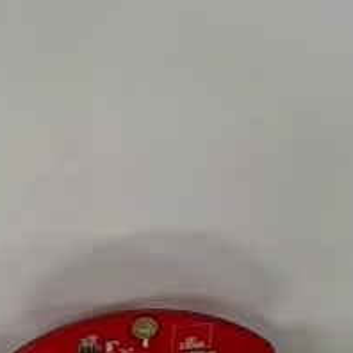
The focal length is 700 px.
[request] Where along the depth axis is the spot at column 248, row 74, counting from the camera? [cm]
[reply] 16.6 cm
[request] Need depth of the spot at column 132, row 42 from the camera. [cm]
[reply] 16.0 cm
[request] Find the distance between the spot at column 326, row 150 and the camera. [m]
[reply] 0.174 m
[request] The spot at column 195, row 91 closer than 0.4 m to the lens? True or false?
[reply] true
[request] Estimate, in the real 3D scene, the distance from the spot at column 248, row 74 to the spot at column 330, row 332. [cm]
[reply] 7.3 cm
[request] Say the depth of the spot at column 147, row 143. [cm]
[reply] 16.6 cm
